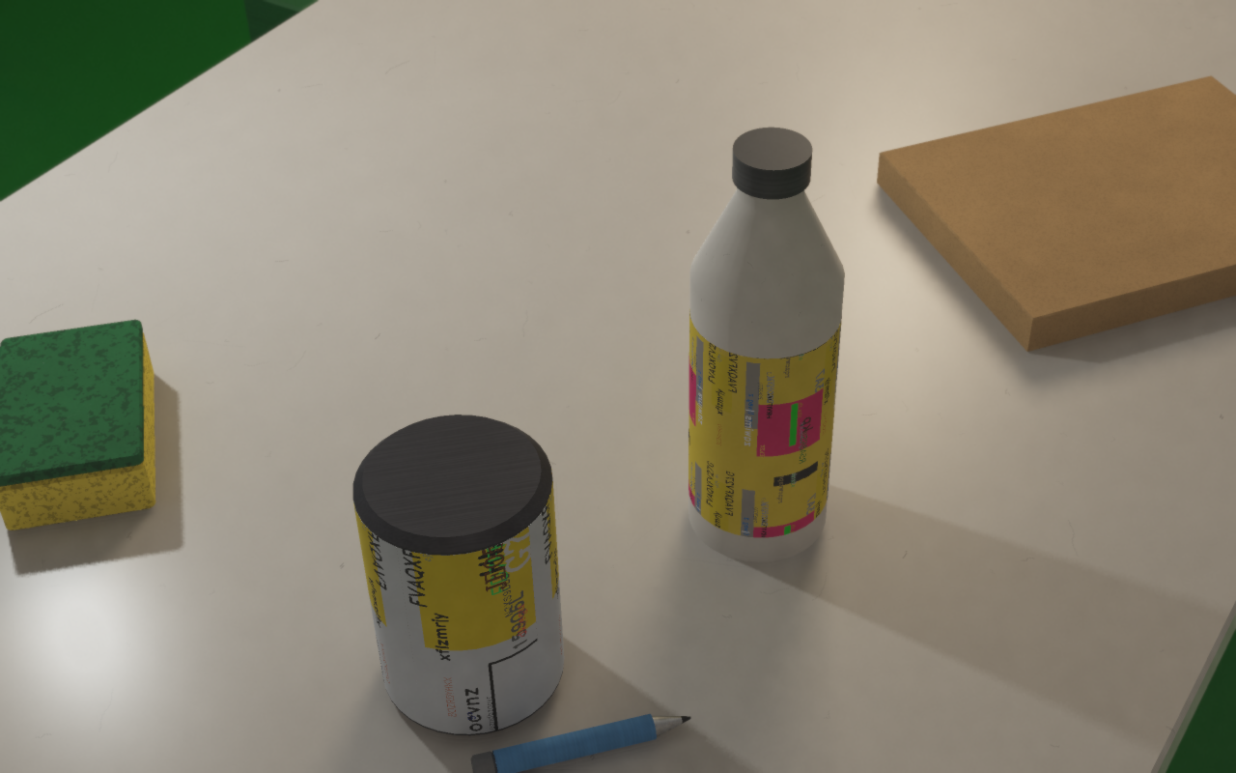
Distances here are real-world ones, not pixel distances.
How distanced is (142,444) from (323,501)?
84mm

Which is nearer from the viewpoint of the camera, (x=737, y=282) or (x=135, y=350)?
(x=737, y=282)

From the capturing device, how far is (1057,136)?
96.6 cm

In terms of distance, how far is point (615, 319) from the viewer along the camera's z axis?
88.3cm

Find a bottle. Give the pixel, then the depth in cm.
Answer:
[764, 358], 67.6 cm

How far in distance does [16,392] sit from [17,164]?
1610 millimetres

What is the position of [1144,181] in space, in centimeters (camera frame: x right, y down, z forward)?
(28.4, -11.1, 93.0)

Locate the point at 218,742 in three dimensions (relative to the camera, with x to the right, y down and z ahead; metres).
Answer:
(-0.158, 0.141, 0.682)

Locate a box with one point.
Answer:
[1083, 210]

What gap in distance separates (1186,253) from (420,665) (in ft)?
1.516

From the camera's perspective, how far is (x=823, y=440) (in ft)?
2.363

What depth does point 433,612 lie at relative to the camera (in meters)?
0.631

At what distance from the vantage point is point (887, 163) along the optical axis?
0.952 metres

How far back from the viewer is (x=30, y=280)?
0.919 metres

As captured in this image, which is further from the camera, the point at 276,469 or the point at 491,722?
the point at 276,469

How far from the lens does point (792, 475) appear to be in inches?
28.34

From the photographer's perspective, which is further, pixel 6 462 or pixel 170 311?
pixel 170 311

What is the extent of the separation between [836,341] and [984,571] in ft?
0.427

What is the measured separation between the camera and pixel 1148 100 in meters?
0.993
